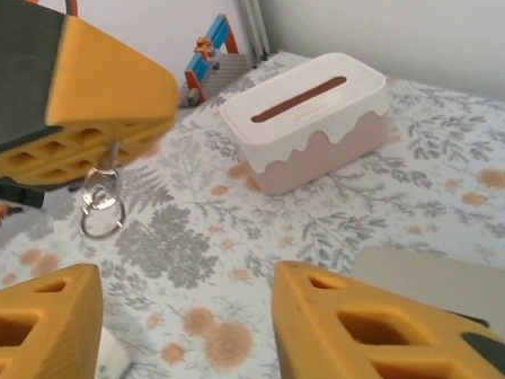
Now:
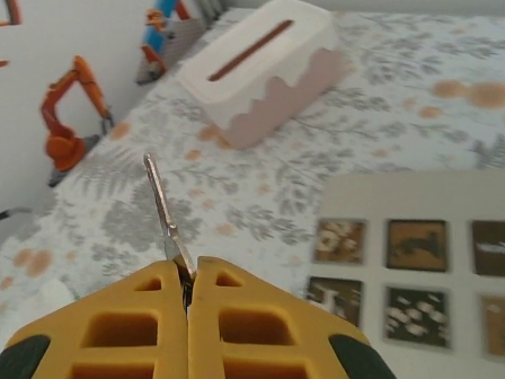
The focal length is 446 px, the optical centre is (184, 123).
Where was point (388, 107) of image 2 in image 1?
[429, 184]
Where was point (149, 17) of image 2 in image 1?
[198, 44]
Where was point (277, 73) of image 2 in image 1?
[322, 128]
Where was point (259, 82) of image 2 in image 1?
[302, 133]
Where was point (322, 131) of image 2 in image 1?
[357, 194]
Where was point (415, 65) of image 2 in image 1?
[464, 147]
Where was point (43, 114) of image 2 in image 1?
hidden
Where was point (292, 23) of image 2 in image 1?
[345, 80]
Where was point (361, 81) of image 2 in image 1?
[404, 152]
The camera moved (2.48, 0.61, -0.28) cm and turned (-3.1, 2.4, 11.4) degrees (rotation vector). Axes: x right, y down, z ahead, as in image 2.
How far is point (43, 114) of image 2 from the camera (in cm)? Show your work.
Match in image 1: hidden, so can't triangulate
Estimated depth ≈ 74.7 cm
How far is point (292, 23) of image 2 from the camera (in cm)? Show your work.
Match in image 1: (345, 80)
Lens distortion: small
With the camera's turn undone = (345, 80) rotated by (3.1, -2.4, -11.4) degrees = (312, 27)
Parallax in x = 312 - 292 = 20 px
Pixels from centre = 312 - 184 = 128 px
Depth = (focal length · move right - pixels from centre · move ahead) / parallax = (446 · 2.48 - 128 · (-0.28)) / 20 = (1106.08 - (-35.84)) / 20 = 1141.92 / 20 = 57.1 cm
